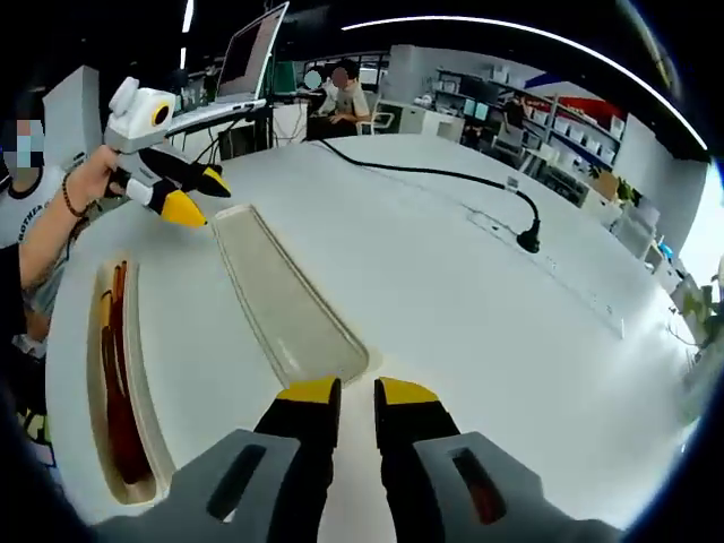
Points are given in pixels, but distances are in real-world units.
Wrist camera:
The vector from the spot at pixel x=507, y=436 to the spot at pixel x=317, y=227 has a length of 25.1 centimeters.
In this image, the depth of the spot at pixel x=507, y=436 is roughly 10.4 centimeters.
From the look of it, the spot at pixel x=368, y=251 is 22.6 centimeters from the camera.
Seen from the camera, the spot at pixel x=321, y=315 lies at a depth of 16.8 centimeters.
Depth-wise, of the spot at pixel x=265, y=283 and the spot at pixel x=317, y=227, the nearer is the spot at pixel x=265, y=283.
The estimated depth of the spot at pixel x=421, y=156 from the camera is 52.3 centimeters.
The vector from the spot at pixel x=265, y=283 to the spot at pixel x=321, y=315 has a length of 5.7 centimeters.
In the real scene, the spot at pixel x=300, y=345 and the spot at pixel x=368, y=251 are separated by 11.3 centimeters, point to point.
